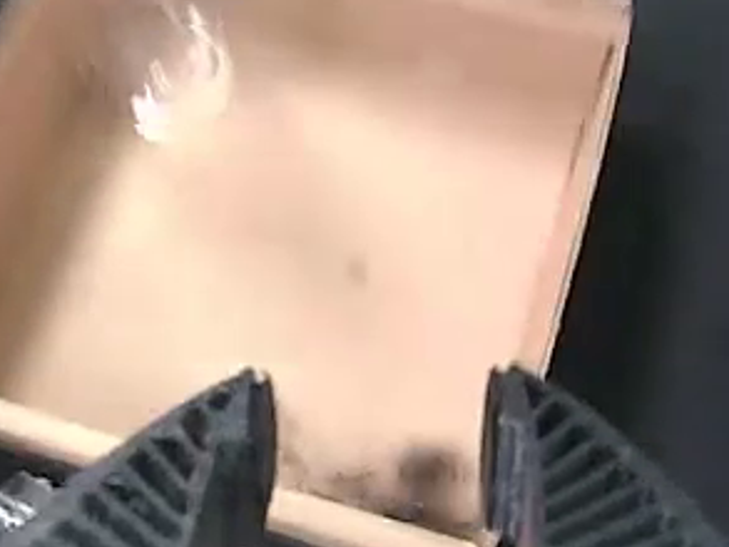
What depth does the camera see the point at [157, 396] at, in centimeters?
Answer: 30.7 cm.
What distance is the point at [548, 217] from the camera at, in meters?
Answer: 0.320 m.
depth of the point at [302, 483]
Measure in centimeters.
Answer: 29.9 cm.
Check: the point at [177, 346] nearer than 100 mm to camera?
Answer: No.
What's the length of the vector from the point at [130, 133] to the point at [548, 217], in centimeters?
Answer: 12.5 cm.
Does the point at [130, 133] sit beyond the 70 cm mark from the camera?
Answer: No.
